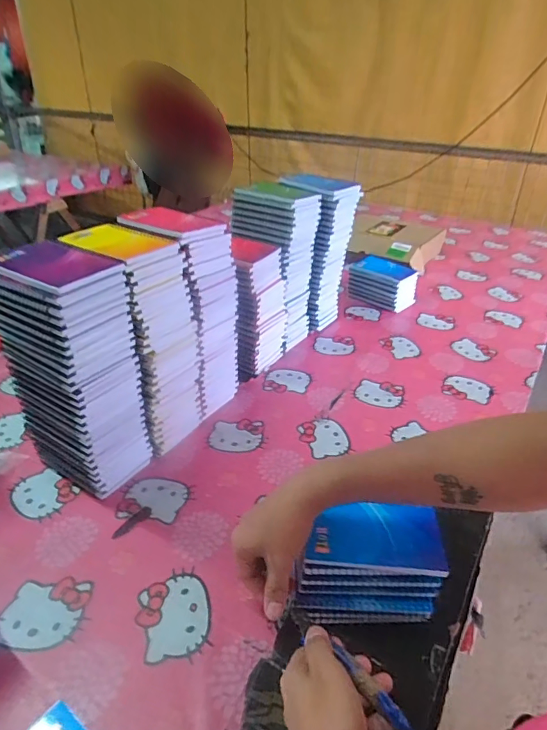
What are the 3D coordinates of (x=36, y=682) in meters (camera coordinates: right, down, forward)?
(-0.211, 0.282, 0.409)

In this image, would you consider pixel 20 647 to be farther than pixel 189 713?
Yes

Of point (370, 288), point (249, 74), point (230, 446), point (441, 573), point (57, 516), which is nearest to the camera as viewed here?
point (441, 573)

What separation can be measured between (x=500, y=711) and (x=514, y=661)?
0.447ft

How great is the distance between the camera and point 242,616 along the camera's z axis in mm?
461

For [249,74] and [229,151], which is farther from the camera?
[249,74]

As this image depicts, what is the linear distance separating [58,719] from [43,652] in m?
0.12

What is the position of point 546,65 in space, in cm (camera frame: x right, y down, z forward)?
(85.6, -93.8, 144.5)

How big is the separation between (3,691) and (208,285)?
47.5cm

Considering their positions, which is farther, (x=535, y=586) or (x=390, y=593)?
(x=535, y=586)

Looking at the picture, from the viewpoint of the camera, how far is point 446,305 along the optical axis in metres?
1.10

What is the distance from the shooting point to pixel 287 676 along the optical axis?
352 millimetres

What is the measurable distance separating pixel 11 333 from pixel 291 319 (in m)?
0.48

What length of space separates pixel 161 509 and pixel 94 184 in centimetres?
248.1

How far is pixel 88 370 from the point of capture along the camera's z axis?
1.616 ft

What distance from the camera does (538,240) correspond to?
5.297 ft

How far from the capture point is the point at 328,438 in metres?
0.69

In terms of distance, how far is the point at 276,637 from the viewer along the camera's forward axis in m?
0.44

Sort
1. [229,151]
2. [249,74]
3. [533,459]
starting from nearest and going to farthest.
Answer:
1. [533,459]
2. [229,151]
3. [249,74]

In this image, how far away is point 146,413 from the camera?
60.4cm

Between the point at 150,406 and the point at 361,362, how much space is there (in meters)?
0.43

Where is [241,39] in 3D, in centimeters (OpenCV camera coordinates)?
(-15.2, -156.2, 221.1)

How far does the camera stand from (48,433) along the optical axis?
0.58 m
